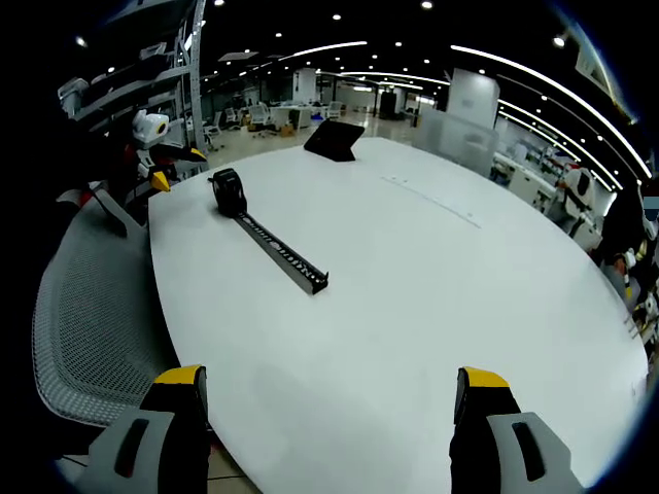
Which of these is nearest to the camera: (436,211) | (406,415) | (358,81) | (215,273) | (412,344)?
(406,415)

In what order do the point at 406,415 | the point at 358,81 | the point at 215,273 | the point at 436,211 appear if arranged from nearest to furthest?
1. the point at 406,415
2. the point at 215,273
3. the point at 436,211
4. the point at 358,81

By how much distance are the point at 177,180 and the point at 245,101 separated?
551.8 centimetres

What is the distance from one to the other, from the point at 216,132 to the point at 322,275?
5.50 metres

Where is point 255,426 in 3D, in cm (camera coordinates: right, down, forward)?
(-6.8, 14.7, 14.6)

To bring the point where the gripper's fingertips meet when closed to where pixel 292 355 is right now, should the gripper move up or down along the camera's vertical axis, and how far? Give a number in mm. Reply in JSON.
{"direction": "down", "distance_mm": 33}

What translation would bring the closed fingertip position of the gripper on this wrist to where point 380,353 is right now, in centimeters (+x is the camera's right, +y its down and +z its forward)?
(4.6, 3.4, 8.5)

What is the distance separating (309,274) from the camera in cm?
26.9

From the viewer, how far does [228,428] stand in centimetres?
13.8

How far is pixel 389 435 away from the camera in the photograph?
14.7 centimetres

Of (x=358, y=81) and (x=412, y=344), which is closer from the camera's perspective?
(x=412, y=344)

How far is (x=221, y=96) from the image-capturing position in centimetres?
389.4

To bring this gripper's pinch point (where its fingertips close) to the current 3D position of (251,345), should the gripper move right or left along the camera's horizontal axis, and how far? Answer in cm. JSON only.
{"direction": "left", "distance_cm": 8.9}

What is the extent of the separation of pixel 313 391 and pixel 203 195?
0.49 m

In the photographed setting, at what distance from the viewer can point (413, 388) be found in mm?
182

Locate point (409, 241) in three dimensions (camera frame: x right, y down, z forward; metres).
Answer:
(0.129, -0.035, 0.350)

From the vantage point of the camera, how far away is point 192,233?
0.34 metres

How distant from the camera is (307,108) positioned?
372.7 cm

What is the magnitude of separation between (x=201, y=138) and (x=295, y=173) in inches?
30.87

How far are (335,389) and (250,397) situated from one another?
8.1 centimetres

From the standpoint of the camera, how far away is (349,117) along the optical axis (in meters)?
4.69

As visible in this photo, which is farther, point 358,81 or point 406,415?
point 358,81

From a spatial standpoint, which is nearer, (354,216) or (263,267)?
(263,267)

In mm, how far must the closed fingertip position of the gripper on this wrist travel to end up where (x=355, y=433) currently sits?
96

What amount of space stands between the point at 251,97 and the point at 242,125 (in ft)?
3.82

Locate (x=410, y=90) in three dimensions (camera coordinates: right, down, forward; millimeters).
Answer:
(2160, -4770, 4353)

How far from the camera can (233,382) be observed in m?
0.17
